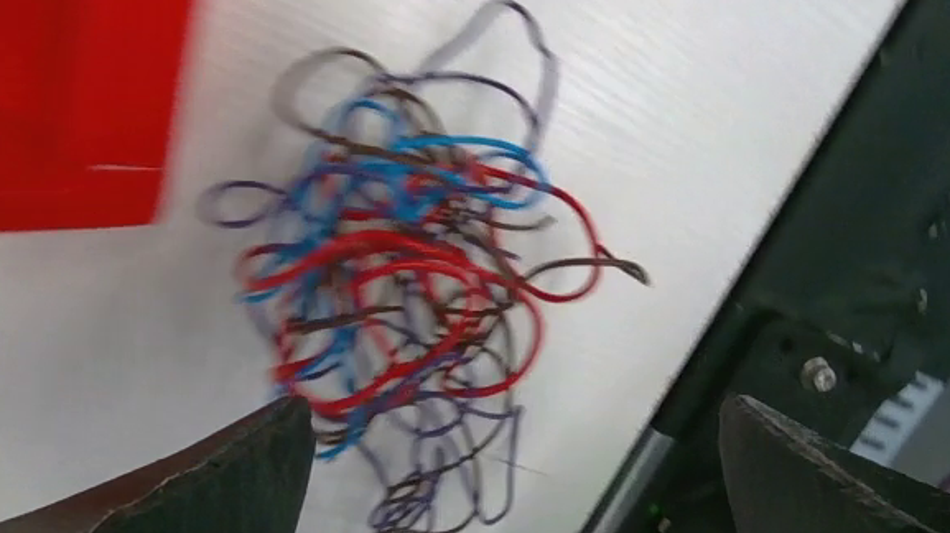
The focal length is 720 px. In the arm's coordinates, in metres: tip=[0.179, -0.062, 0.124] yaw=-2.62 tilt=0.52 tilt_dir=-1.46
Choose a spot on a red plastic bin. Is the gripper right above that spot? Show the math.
Red plastic bin: pixel (2, 30)
Where the gripper would land: (462, 269)
Offset right in the image ≈ -0.117 m
Offset up in the image ≈ 0.074 m
Image right, in the arm's axes = (cos(yaw), sin(yaw)) = (cos(-2.62), sin(-2.62)) = (-0.867, -0.498)
Image up, in the arm's axes = (-sin(yaw), cos(yaw)) = (0.498, -0.867)
Move = offset right × image right + offset up × image up = -0.117 × (-0.867, -0.498) + 0.074 × (0.498, -0.867) = (0.138, -0.006) m
Goal = tip + move = (0.179, -0.062) + (0.138, -0.006) = (0.317, -0.068) m
Distance to move = √(0.138² + (-0.006)²) = 0.138 m
Lined up (within 0.02 m)? 0.138 ≥ 0.02, so no
